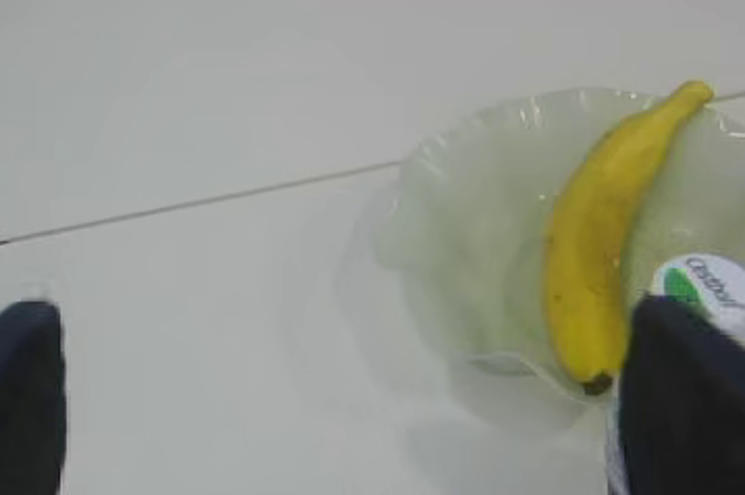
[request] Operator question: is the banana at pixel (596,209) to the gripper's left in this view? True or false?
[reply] False
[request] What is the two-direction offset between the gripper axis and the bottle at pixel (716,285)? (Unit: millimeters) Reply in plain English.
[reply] In the gripper's own frame, pointing the fingers straight at the bottle at pixel (716,285) calls for a shift of 117 mm right and 93 mm down.
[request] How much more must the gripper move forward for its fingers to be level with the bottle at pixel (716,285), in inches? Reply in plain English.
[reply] Moving straight along its axis, the tool tip reaches the level of the bottle at pixel (716,285) after 6.8 in.
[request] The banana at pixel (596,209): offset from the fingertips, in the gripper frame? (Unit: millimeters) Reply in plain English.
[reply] The TCP reaches the banana at pixel (596,209) after a tool-frame translation of 139 mm right, 173 mm down and 383 mm forward.
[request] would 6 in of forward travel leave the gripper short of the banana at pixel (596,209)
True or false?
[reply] True
